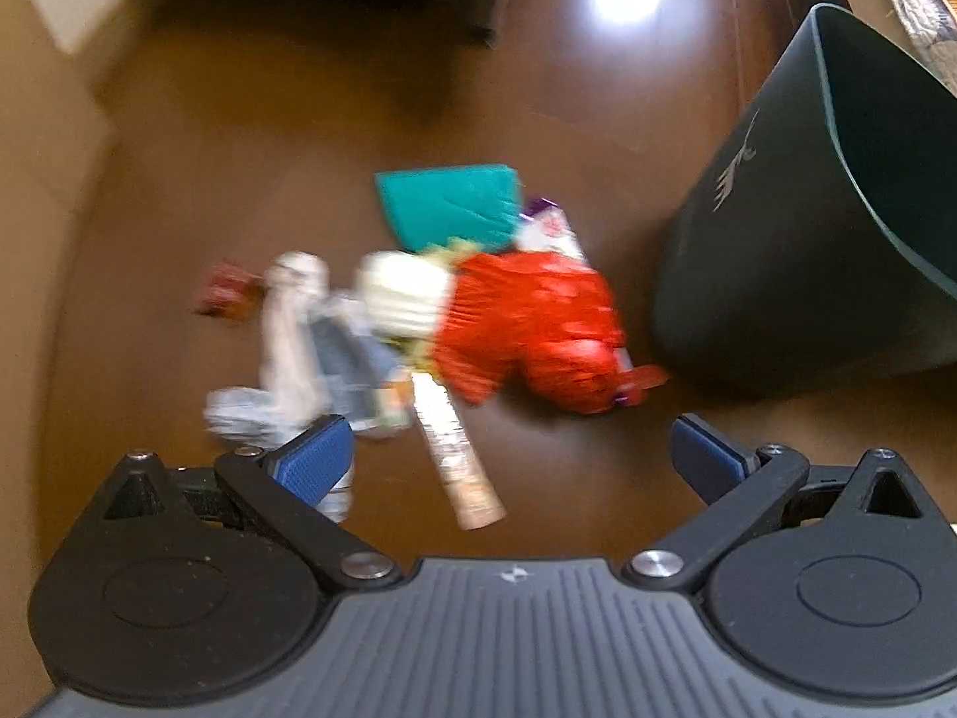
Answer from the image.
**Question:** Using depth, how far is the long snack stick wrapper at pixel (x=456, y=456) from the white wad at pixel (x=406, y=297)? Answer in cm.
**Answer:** 13.9 cm

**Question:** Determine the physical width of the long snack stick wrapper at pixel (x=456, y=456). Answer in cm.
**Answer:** 3.6 cm

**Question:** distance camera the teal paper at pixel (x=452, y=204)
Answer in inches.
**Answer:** 17.0 in

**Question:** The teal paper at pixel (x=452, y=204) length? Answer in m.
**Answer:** 0.129 m

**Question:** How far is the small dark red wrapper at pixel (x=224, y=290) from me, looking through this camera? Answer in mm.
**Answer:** 378 mm

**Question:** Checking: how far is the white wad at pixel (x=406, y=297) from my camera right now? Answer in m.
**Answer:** 0.395 m

